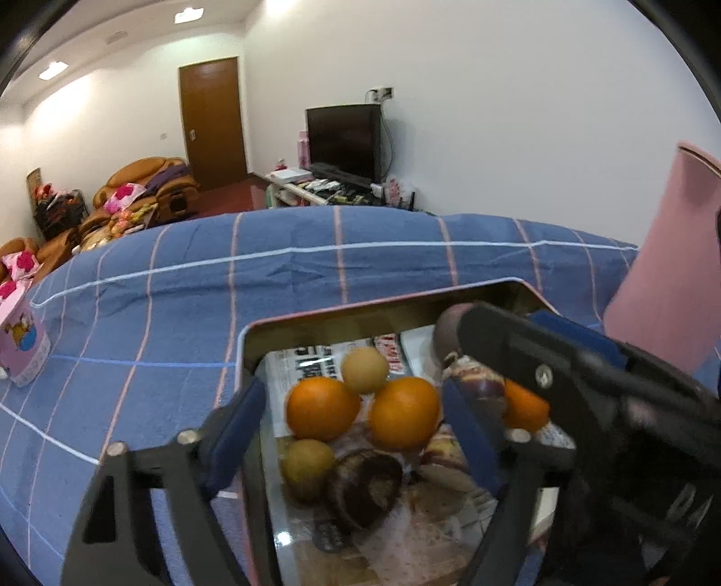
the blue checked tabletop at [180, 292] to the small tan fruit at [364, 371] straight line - 7 inches
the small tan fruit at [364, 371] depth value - 5 inches
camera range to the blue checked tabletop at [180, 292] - 8 inches
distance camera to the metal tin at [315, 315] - 6 inches
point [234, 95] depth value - 111 inches
